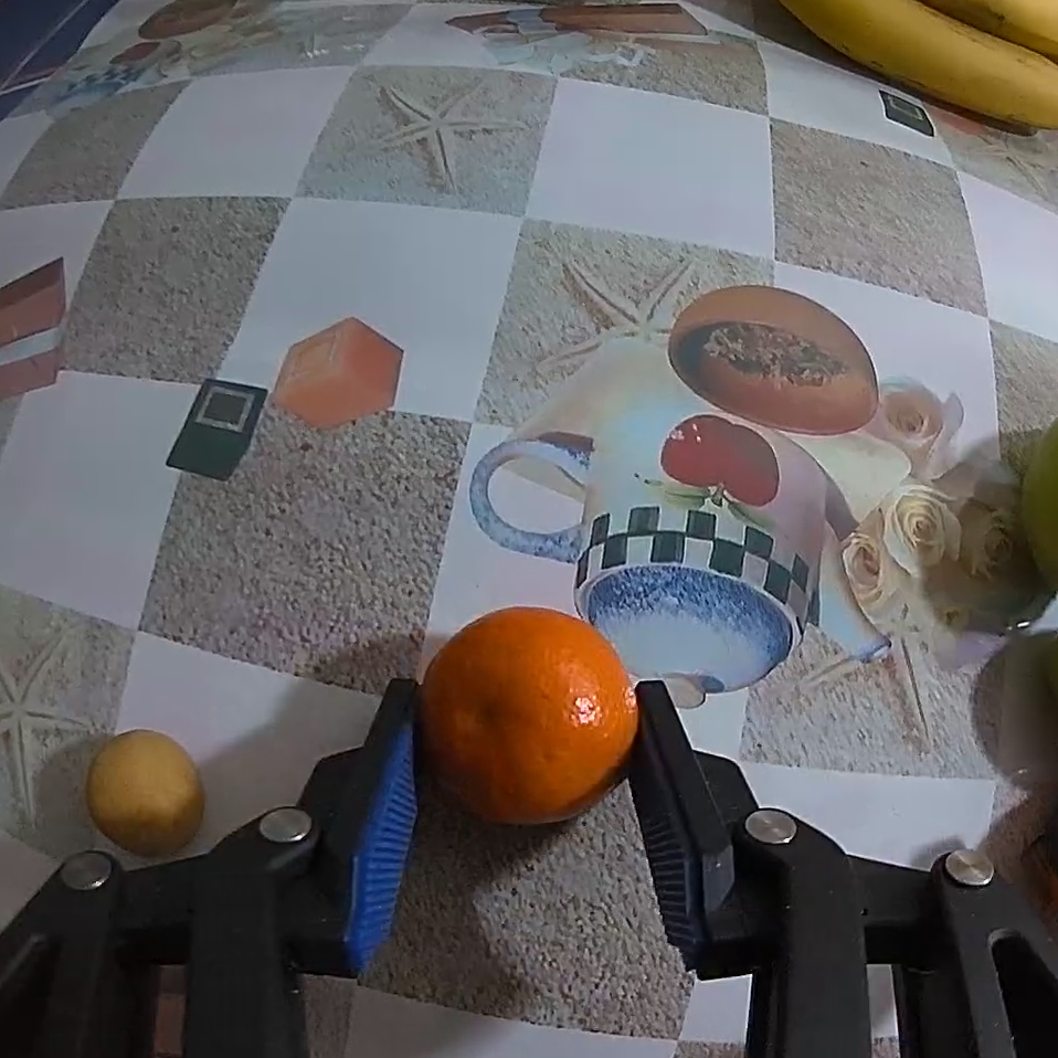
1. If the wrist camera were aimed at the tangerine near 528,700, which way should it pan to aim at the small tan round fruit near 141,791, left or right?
Left
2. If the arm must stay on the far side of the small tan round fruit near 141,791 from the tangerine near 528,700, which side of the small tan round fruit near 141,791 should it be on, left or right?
Left
